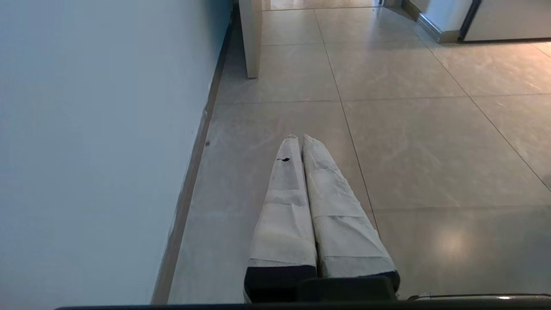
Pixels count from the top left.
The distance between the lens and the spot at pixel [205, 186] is 97.5 cm.
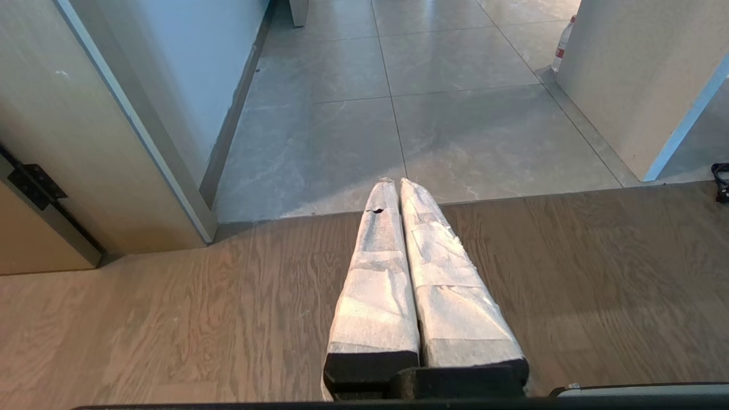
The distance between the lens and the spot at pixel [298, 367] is 75.6 cm.
